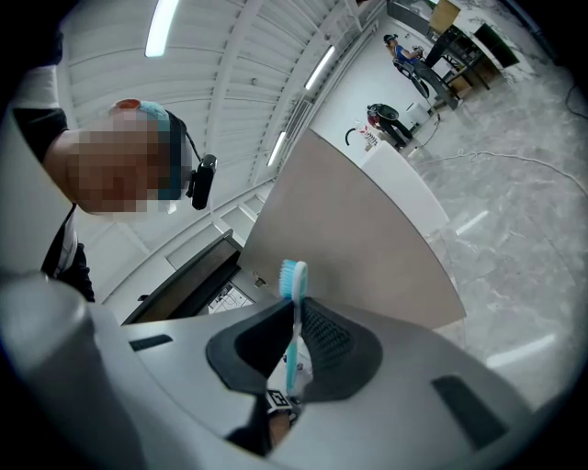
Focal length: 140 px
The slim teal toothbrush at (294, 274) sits 10.2 cm from the camera.
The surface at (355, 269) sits 20.4 cm from the camera.
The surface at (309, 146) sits 14.3 cm from the camera.
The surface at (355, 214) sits 16.2 cm from the camera.
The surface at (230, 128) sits 241.7 cm from the camera.
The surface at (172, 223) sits 270.6 cm from the camera.
